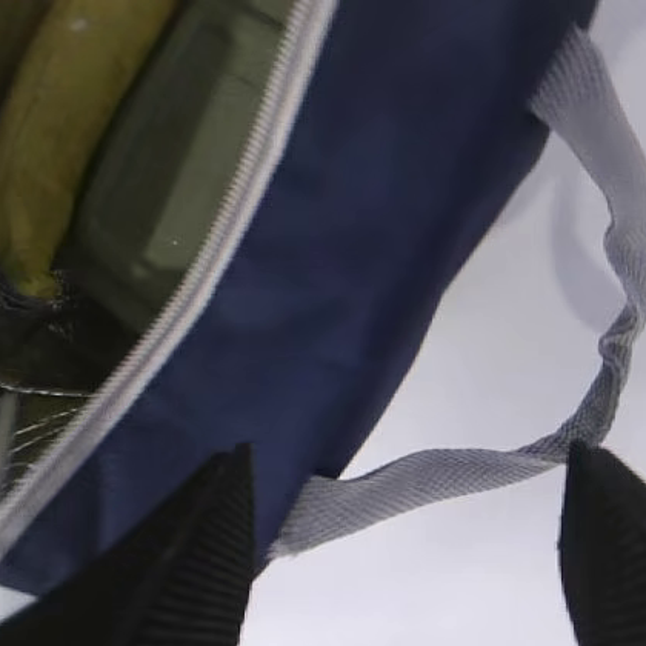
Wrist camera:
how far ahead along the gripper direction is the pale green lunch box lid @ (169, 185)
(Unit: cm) About 19.3 cm along the axis.
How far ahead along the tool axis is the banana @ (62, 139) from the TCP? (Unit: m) I'd say 0.184 m.
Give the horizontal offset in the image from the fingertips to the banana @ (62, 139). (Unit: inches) Maybe 4.7 in to the left.
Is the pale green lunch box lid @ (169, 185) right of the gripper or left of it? The pale green lunch box lid @ (169, 185)? left.
